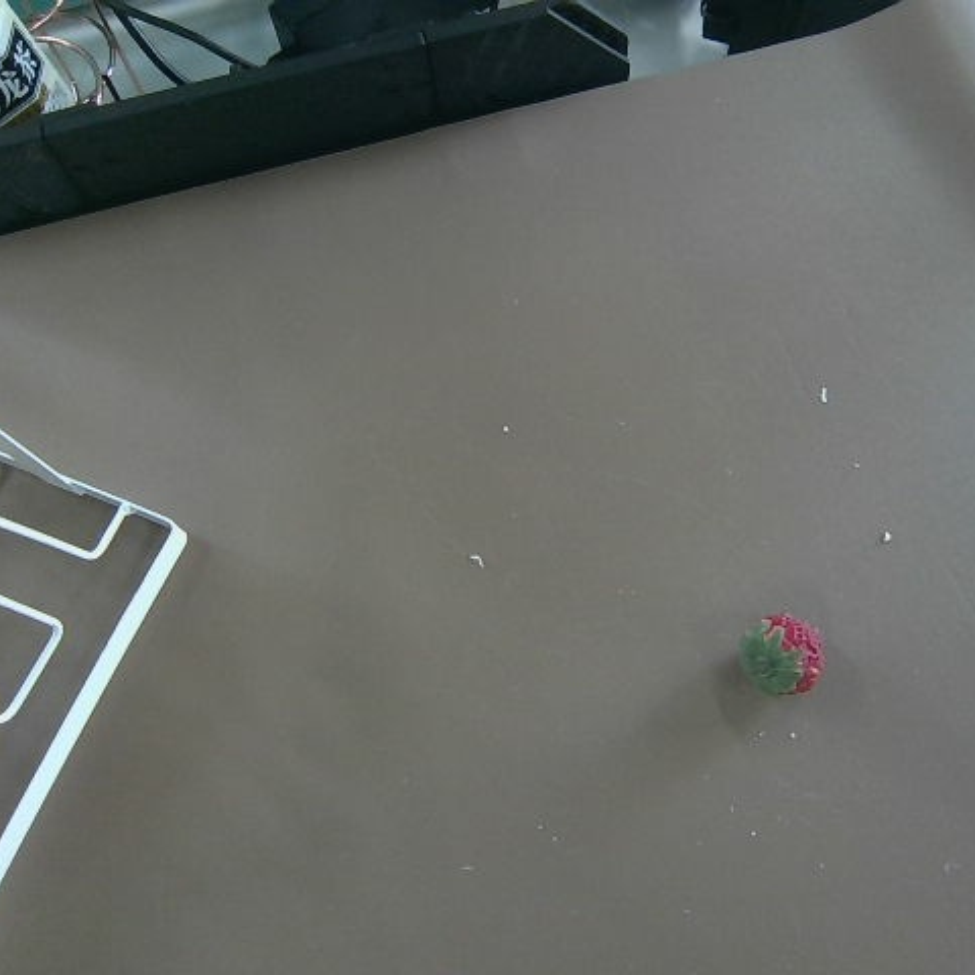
* **the strawberry depth (from camera):** 36 centimeters
* **the strawberry width:** 3 centimeters
